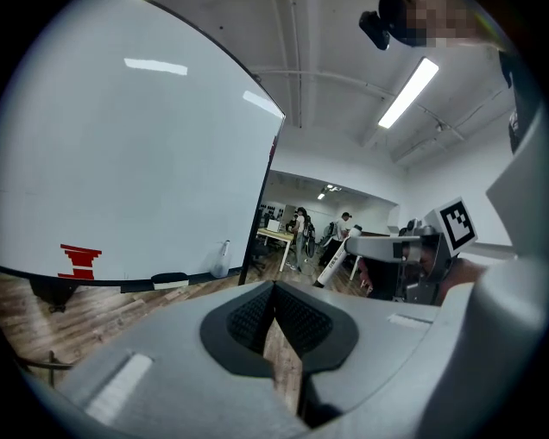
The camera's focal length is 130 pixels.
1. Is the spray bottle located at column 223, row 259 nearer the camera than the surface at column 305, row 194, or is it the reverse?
The spray bottle located at column 223, row 259
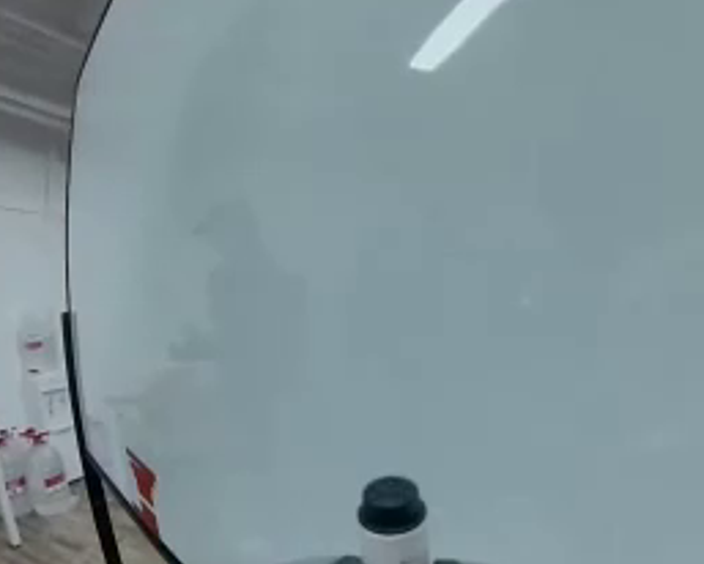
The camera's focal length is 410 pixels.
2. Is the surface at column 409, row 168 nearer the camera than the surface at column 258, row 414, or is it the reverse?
The surface at column 409, row 168
